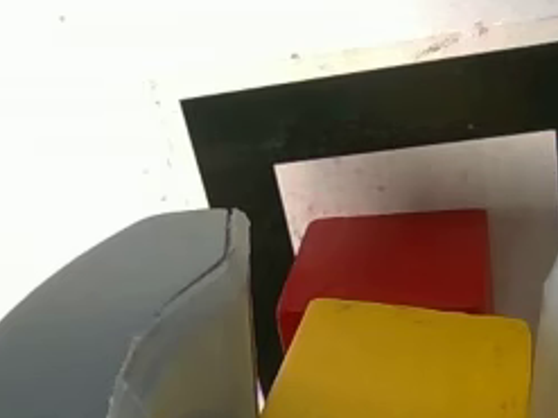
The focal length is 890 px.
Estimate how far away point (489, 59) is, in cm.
17.7
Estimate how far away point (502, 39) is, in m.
0.174
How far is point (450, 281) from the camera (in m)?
0.175
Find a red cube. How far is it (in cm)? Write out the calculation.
Position in the image: (387, 263)
Endpoints: (285, 285), (488, 251)
Apparent size = sqrt((488 - 285)^2 + (285 - 251)^2) = 206 px
Real size ≈ 4.2 cm
Distance from the camera = focal length * real size / apparent size = 890 * 4.2 / 206 = 18.1 cm
